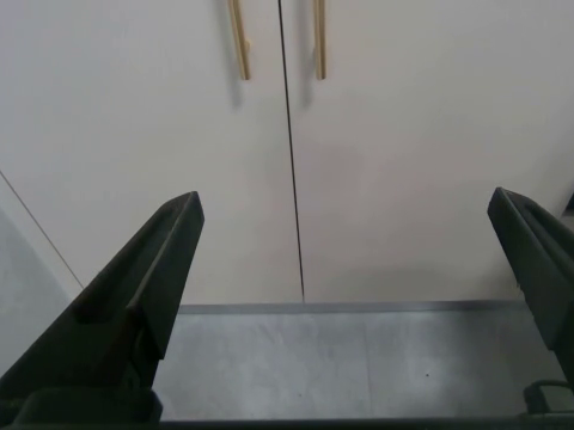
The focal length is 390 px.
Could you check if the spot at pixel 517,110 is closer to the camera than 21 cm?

No

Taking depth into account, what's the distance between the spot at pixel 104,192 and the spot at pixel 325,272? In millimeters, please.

357 mm

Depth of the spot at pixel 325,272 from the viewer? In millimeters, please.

656 mm

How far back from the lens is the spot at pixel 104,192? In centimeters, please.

56 cm

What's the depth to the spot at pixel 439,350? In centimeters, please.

74 cm

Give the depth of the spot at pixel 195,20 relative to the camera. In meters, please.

0.39 m

